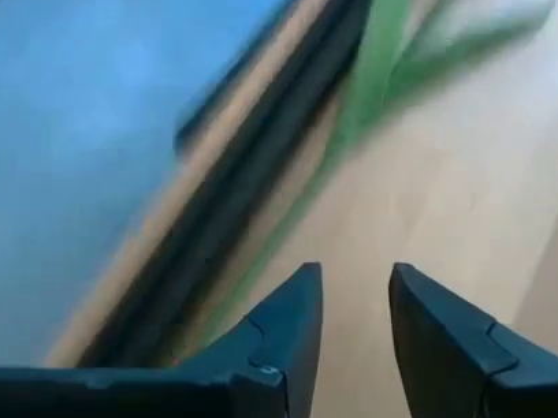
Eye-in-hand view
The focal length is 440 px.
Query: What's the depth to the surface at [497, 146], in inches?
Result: 6.2 inches.
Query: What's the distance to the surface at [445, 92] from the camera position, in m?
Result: 0.164 meters.
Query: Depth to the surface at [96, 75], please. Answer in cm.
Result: 66.3 centimeters.
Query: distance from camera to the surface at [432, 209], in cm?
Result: 15.4 centimeters.
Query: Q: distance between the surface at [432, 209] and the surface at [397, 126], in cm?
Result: 3.4 centimeters.
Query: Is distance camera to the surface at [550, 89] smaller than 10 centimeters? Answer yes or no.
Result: No.
